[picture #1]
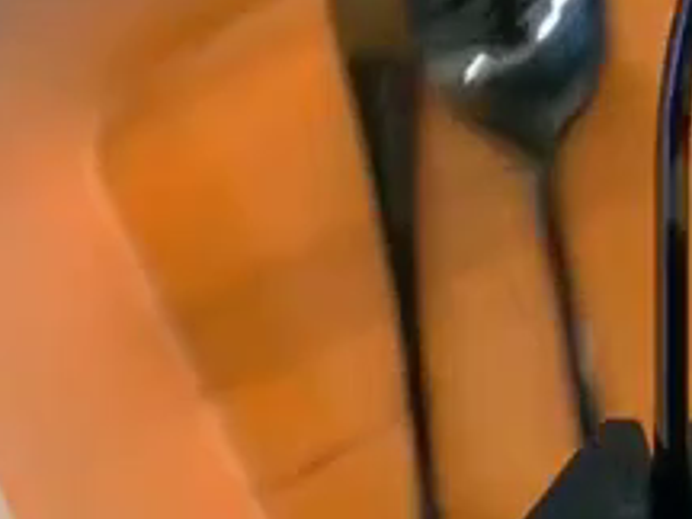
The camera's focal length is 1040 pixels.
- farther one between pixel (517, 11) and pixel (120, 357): Pixel (120, 357).
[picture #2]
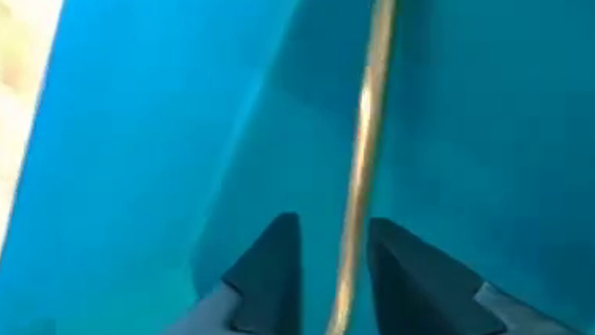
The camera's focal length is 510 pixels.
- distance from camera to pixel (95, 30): 11cm.
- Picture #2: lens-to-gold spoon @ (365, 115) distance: 13cm.
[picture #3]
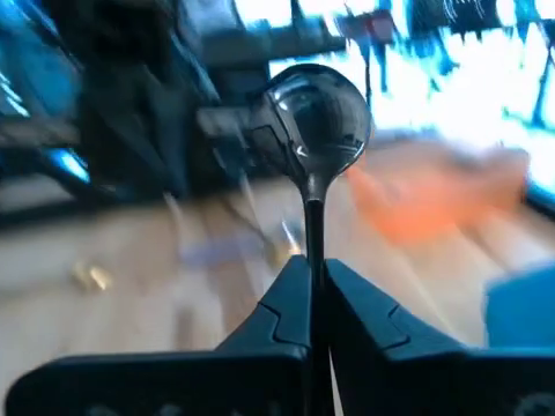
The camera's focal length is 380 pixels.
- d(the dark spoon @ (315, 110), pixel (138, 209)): 50cm.
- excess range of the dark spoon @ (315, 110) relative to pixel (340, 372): 2cm.
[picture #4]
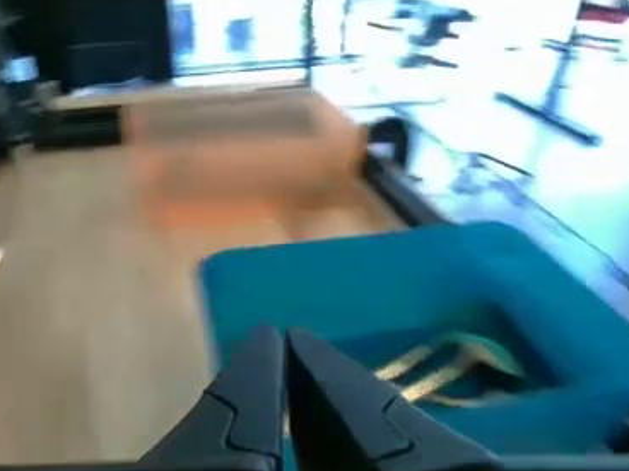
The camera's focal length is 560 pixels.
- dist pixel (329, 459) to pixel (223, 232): 37cm.
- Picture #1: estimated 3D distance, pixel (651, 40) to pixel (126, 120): 11cm.
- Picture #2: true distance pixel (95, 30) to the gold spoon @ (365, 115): 7cm.
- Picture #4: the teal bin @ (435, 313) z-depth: 35cm.
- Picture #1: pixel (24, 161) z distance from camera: 23cm.
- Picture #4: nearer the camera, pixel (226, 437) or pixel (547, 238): Pixel (226, 437).
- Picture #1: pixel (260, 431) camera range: 22cm.
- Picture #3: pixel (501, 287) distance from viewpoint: 25cm.
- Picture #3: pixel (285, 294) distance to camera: 8cm.
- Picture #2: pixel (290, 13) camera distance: 14cm.
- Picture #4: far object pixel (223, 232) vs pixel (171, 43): Pixel (171, 43).
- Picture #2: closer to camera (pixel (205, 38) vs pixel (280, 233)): Pixel (280, 233).
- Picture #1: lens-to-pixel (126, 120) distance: 23cm.
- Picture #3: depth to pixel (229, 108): 28cm.
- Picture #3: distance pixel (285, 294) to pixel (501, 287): 23cm.
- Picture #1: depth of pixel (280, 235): 22cm.
